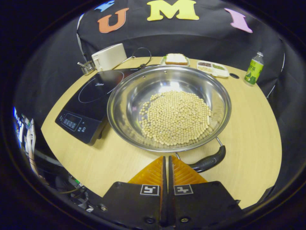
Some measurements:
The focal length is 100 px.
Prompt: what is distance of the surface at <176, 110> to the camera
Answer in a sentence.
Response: The surface at <176, 110> is at a depth of 10.0 inches.

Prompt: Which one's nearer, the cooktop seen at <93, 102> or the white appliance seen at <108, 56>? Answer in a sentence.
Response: Of the cooktop seen at <93, 102> and the white appliance seen at <108, 56>, the camera is closer to the cooktop.

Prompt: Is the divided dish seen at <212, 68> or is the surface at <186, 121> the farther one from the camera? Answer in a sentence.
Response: From the camera's viewpoint, the farther of the divided dish seen at <212, 68> and the surface at <186, 121> is the divided dish seen at <212, 68>.

